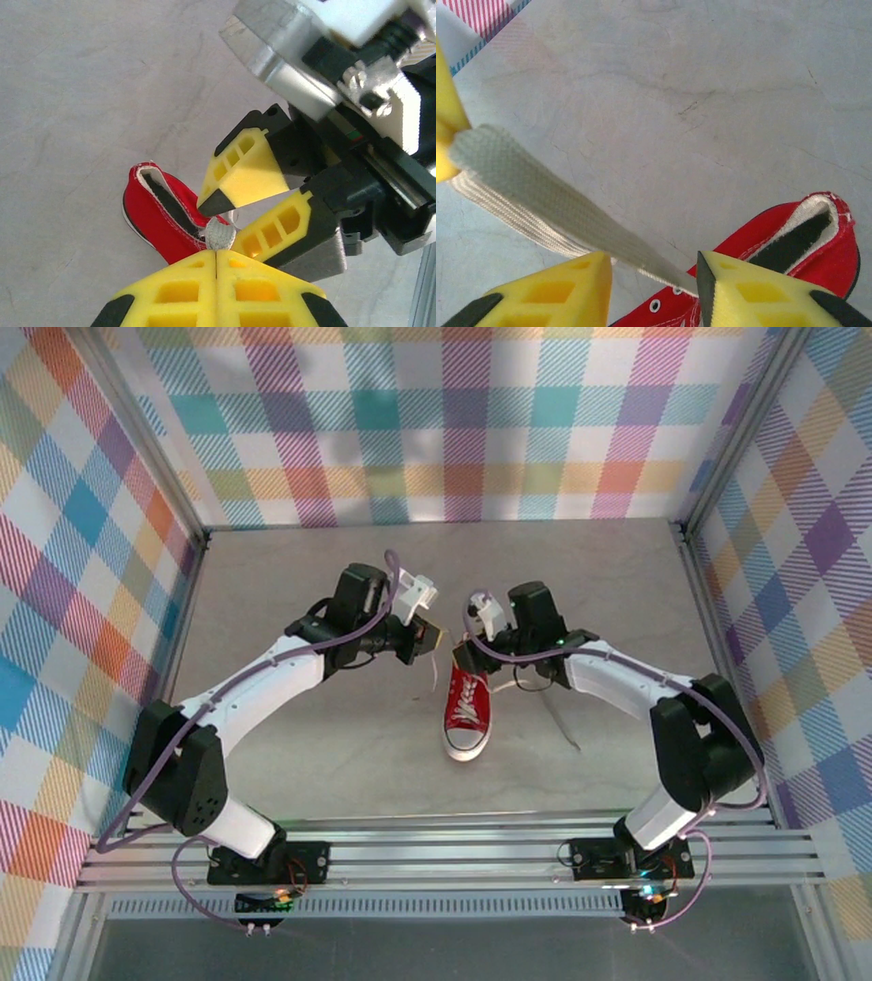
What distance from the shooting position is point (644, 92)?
0.303 meters

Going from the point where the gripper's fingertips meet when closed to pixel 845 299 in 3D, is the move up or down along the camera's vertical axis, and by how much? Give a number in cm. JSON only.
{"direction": "down", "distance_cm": 4.1}

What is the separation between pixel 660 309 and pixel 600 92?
0.827 feet

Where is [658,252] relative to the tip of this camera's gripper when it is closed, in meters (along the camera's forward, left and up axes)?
(0.131, -0.004, -0.039)

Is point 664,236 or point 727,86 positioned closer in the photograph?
point 664,236

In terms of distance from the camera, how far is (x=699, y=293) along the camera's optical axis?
3.63 inches

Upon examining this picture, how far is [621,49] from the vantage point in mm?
351

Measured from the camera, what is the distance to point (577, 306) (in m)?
0.060

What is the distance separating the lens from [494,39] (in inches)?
19.88

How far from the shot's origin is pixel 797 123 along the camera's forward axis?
0.735ft

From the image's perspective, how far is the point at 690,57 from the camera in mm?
299

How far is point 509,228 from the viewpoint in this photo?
0.970 ft

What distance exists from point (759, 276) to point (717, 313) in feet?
0.049

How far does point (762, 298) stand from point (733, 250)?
85mm

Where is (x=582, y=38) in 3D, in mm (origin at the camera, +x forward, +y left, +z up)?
(394, 101, 187)

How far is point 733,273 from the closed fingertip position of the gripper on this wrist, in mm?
29

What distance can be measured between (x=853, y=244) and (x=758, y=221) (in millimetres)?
49

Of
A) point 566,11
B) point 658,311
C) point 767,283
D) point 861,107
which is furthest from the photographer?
point 566,11

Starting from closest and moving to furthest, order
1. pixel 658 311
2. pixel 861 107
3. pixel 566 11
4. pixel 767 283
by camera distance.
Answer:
pixel 767 283
pixel 658 311
pixel 861 107
pixel 566 11

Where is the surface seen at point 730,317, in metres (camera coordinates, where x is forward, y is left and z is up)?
(0.060, -0.018, -0.035)

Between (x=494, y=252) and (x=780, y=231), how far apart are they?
0.946 feet

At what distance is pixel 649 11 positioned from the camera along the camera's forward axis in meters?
0.361

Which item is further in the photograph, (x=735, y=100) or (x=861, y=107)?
(x=735, y=100)

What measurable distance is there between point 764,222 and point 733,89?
15.0cm

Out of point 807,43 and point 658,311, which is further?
point 807,43

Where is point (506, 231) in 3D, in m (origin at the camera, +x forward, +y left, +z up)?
(0.296, 0.161, -0.075)

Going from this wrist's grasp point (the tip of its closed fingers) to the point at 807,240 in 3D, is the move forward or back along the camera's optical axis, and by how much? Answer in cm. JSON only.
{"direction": "forward", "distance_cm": 4.3}
